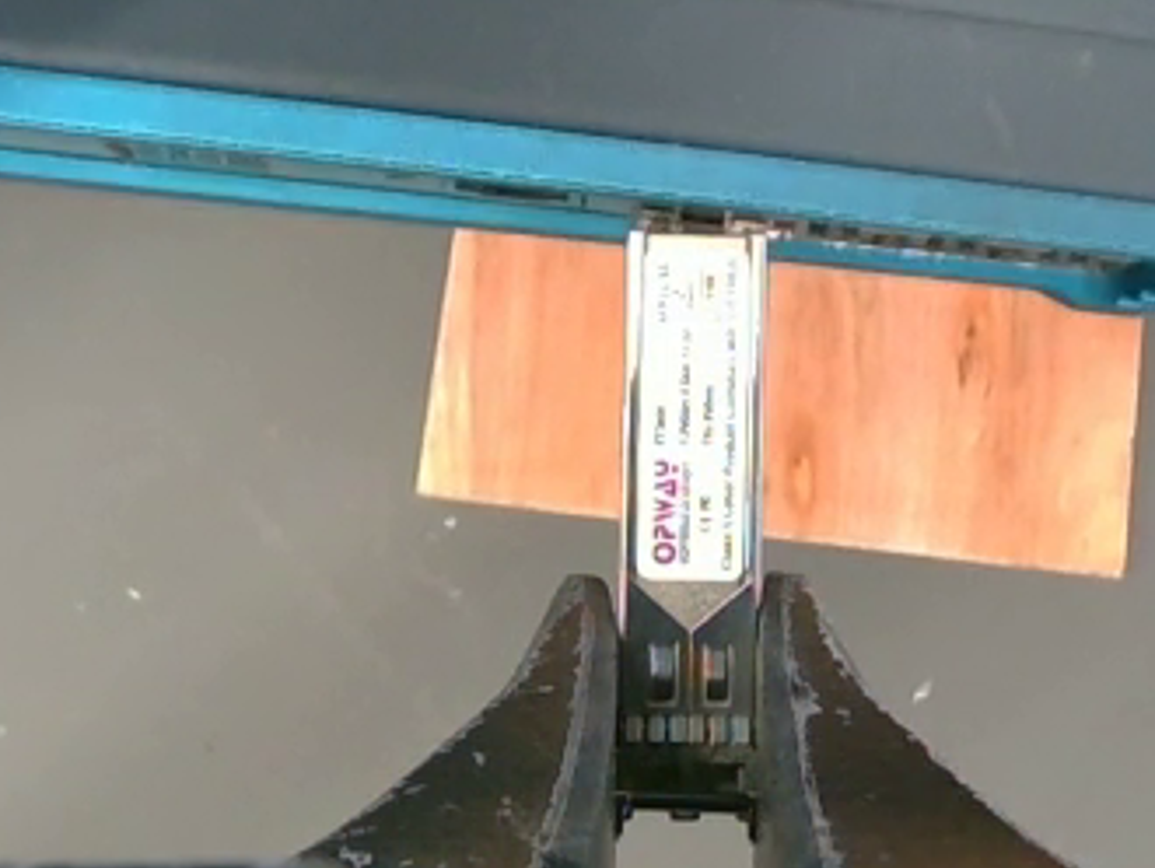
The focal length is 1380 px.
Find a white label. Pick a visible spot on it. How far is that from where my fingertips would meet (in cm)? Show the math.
Where the fingertips would meet: at (700, 600), depth ~ 14.9 cm
White label: at (701, 341), depth ~ 12.9 cm
Forward = object depth - fingertip depth = 12.9 - 14.9 = -2.0 cm
Right of the fingertips ~ 0.1 cm
Down from the fingertips ~ -2.7 cm
Total distance = sqrt(forward**2 + right**2 + down**2) = sqrt((-2.0)**2 + 0.1**2 + (-2.7)**2) = 3.4 cm
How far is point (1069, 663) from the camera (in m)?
0.439
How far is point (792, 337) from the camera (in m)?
0.428
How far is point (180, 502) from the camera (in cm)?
40.3
